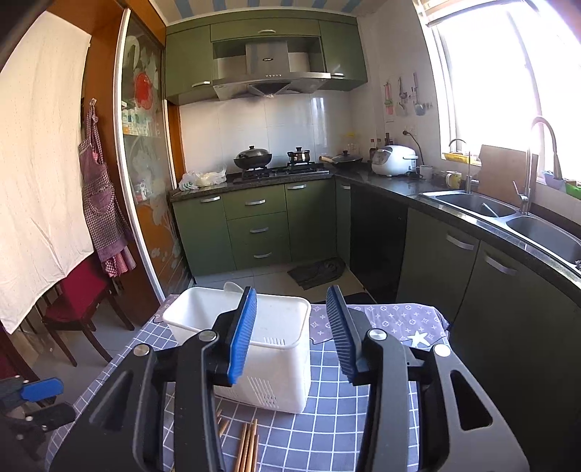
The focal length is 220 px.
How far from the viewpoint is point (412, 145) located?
54.18 inches

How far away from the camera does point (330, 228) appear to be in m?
1.836

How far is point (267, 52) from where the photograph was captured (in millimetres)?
1406

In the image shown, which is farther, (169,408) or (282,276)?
(282,276)

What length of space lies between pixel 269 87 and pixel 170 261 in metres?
1.596

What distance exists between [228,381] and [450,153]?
151.6 centimetres

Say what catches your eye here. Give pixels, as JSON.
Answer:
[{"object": "sink", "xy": [508, 218]}, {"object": "red chair", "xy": [79, 301]}]

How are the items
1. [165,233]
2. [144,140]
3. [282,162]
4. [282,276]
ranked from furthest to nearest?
[282,162]
[282,276]
[165,233]
[144,140]

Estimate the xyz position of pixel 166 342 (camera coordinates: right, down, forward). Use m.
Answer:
(-0.233, 0.196, 0.348)

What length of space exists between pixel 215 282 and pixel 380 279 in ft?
4.366

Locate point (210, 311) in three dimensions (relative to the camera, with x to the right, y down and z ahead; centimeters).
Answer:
(-9.0, 8.3, 23.9)

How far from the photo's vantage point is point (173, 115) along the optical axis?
5.222 ft

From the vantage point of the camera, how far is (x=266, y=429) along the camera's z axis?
7.95 inches

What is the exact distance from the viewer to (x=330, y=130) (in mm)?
2038

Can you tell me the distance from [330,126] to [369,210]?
1261 millimetres

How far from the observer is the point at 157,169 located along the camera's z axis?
1.352 meters

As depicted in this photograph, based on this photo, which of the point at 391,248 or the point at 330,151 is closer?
the point at 391,248

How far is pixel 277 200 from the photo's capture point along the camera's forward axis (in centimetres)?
166.6
